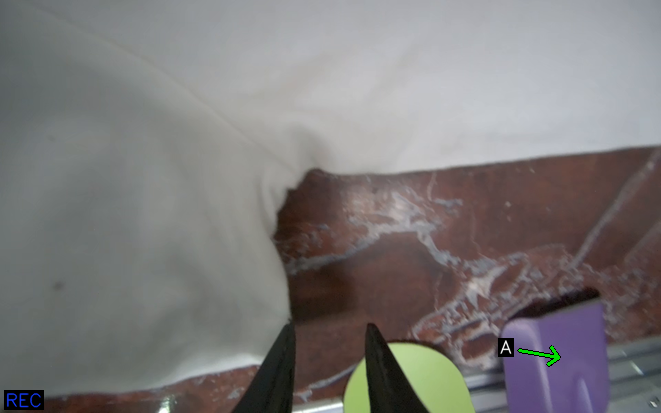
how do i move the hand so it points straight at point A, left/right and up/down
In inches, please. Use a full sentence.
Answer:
To line the gripper up with point A, it should move 5.1 in to the right and 1.6 in down.
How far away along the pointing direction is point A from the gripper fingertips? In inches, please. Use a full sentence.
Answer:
Ignoring sideways offset, point A is ahead of the fingertips along the gripper's axis by 0.7 in.
